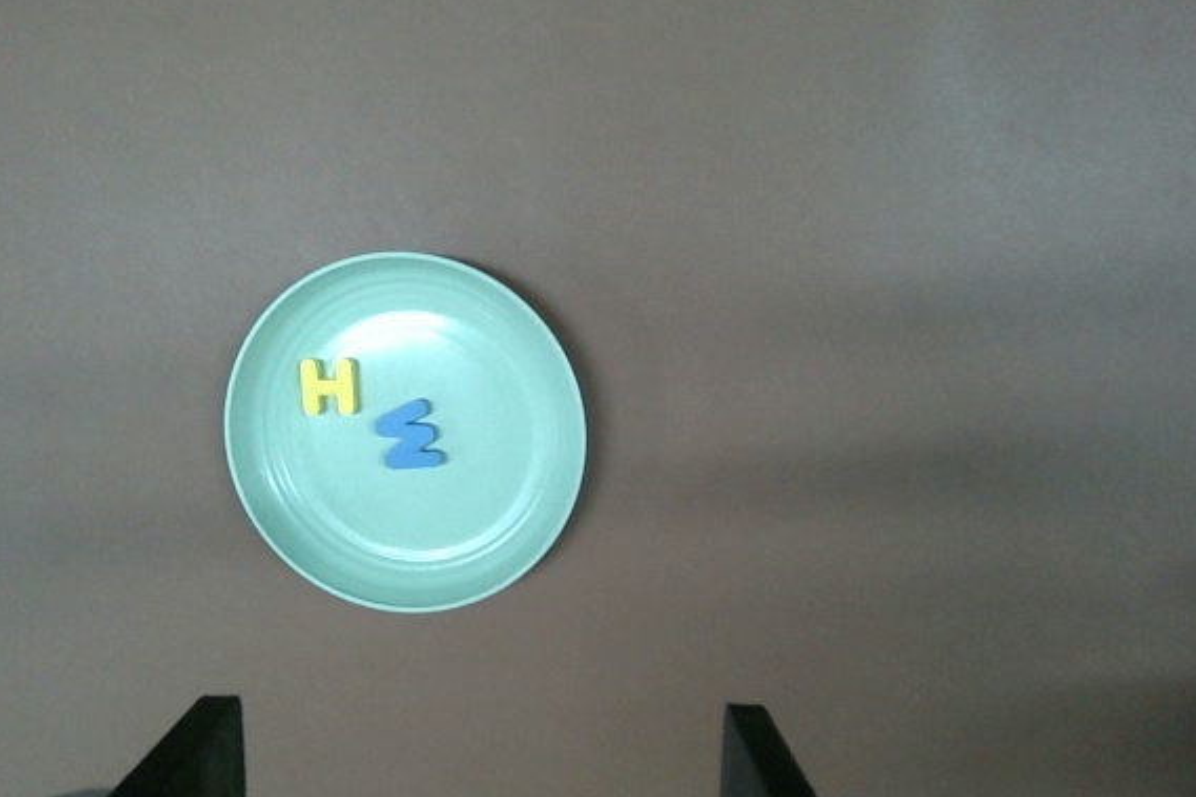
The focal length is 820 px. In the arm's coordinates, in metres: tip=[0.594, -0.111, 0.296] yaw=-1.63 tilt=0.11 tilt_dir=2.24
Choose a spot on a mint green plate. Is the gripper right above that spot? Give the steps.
Mint green plate: pixel (419, 516)
Spot straight below the gripper: (560, 465)
Offset right in the picture ≈ -0.082 m
Offset up in the picture ≈ -0.032 m
Picture right, in the arm's axes = (cos(yaw), sin(yaw)) = (cos(-1.63), sin(-1.63)) = (-0.059, -0.998)
Picture up, in the arm's axes = (-sin(yaw), cos(yaw)) = (0.998, -0.059)
Move = offset right × picture right + offset up × picture up = -0.082 × (-0.059, -0.998) + (-0.032) × (0.998, -0.059) = (-0.027, 0.084) m
New position = tip + move = (0.594, -0.111) + (-0.027, 0.084) = (0.567, -0.027) m
Distance to move = √((-0.027)² + 0.084²) = 0.088 m
Lined up (within 0.02 m)? 0.088 ≥ 0.02, so no
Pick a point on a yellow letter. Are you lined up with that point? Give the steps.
Yellow letter: pixel (316, 385)
Spot straight below the gripper: (560, 465)
Offset right in the picture ≈ -0.136 m
Offset up in the picture ≈ 0.045 m
Picture right, in the arm's axes = (cos(yaw), sin(yaw)) = (cos(-1.63), sin(-1.63)) = (-0.059, -0.998)
Picture up, in the arm's axes = (-sin(yaw), cos(yaw)) = (0.998, -0.059)
Move = offset right × picture right + offset up × picture up = -0.136 × (-0.059, -0.998) + 0.045 × (0.998, -0.059) = (0.053, 0.133) m
New position = tip + move = (0.594, -0.111) + (0.053, 0.133) = (0.647, 0.022) m
Distance to move = √(0.053² + 0.133²) = 0.143 m
Lined up (within 0.02 m)? 0.143 ≥ 0.02, so no
